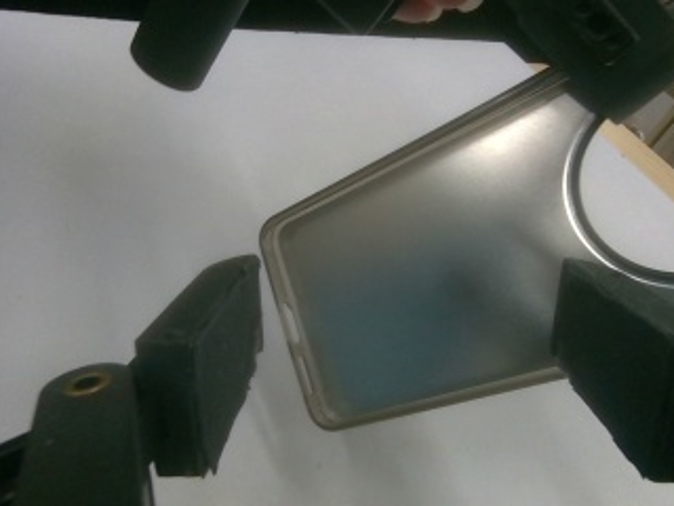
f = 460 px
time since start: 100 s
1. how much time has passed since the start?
100 seconds have passed since the start.
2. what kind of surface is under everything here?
a plain white surface
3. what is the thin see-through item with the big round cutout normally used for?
protecting a phone
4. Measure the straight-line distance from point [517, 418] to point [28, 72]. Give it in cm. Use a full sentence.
The distance separating point [517, 418] and point [28, 72] is roughly 34.4 centimetres.
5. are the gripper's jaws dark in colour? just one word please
yes
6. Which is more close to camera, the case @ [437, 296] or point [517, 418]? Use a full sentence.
Checking the case @ [437, 296] against point [517, 418], the one with less depth is the case @ [437, 296].
